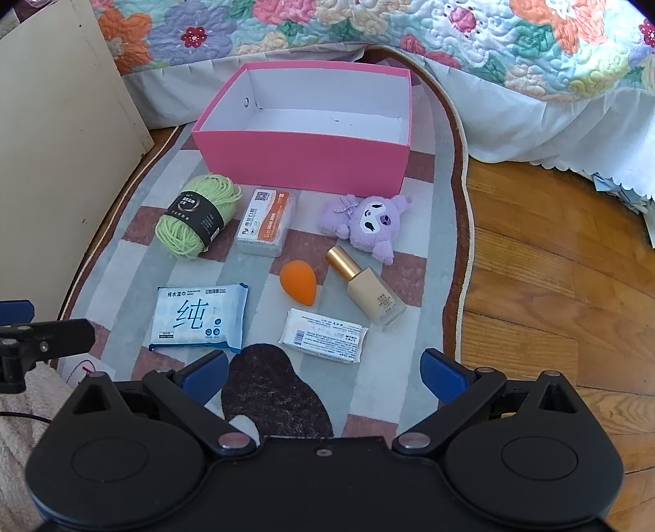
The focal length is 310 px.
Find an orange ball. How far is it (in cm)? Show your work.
Pixel: (297, 274)
Opposite edges: (298, 260), (298, 302)
Span in the image = 302 - 260 = 42 px
Physical span: about 4.6 cm
Depth = focal length * physical span / span in the image = 310 * 4.6 / 42 = 34.0 cm
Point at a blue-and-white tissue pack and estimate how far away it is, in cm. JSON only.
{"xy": [205, 316], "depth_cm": 31.8}
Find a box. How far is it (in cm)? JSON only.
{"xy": [324, 126], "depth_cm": 46.7}
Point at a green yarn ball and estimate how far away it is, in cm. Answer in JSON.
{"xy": [176, 235], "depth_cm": 31.7}
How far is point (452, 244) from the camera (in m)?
0.374
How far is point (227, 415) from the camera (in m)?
0.293
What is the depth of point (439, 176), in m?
0.424
